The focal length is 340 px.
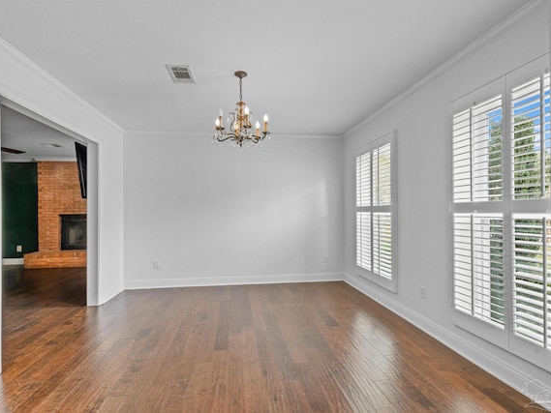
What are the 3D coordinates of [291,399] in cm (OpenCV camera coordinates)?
(11, 128, 228)

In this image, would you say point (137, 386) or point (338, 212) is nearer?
point (137, 386)

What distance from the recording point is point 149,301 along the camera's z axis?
4.75m

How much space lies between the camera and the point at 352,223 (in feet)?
18.6

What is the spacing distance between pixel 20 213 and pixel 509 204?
8.99 m

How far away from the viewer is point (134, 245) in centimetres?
552

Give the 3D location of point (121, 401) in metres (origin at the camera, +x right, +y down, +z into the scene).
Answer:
(-1.02, 1.29, 2.25)

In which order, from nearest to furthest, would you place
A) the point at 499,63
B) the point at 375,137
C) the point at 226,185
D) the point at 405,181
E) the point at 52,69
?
the point at 499,63
the point at 52,69
the point at 405,181
the point at 375,137
the point at 226,185

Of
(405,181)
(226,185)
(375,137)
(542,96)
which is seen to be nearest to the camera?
(542,96)

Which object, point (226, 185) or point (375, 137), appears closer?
point (375, 137)

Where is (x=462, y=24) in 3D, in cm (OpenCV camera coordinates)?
(137, -133, 256)

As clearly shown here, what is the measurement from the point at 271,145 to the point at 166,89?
2.48 meters

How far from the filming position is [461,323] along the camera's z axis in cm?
299

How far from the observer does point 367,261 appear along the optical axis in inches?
199

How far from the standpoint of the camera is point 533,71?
2323mm

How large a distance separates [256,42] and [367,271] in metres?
3.56

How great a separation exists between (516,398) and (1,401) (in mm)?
3402

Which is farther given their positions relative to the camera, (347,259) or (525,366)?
(347,259)

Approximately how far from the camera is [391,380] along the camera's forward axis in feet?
8.35

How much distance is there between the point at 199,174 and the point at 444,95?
12.5ft

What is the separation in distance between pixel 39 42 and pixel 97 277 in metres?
2.97

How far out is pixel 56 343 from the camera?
3.20 m

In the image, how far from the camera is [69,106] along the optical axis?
3.78 meters
